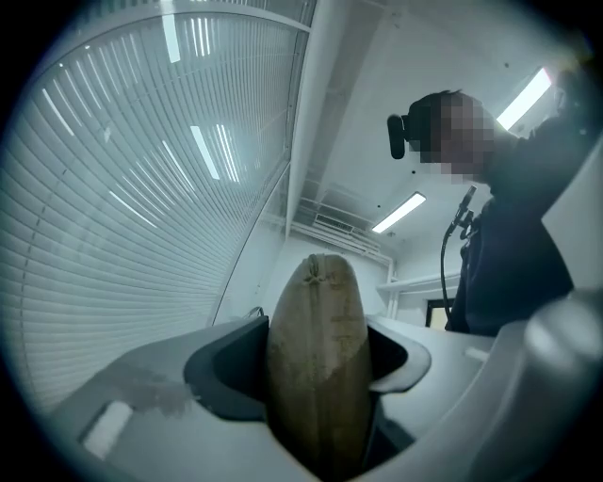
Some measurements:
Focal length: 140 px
[INFO] excess range of the point at (351, 231) relative to the point at (399, 173) (m): 1.18
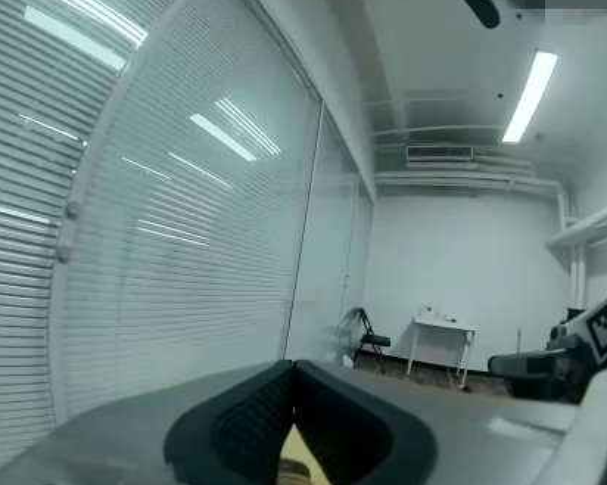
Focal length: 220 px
[INFO] excess range of the black folding chair at (372, 339) relative to the point at (234, 323) (m): 1.99
